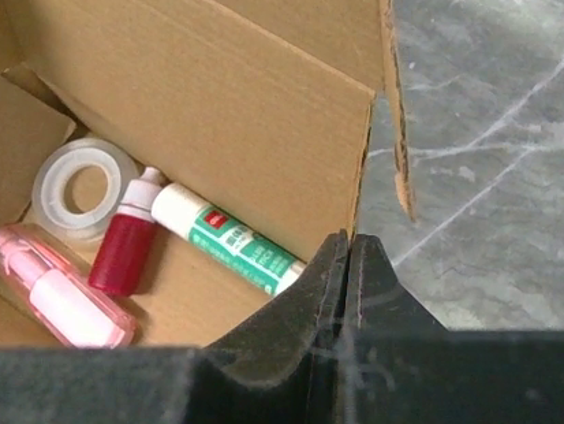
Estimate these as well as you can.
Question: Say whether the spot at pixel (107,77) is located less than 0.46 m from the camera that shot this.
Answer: yes

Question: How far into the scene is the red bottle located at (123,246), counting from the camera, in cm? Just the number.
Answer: 27.7

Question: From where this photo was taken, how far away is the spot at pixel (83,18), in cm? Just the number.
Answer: 21.0

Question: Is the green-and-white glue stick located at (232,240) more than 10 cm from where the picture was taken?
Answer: yes

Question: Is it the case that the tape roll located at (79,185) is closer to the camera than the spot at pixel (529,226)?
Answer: no

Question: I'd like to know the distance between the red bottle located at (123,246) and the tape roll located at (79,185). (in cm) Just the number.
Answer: 4.5

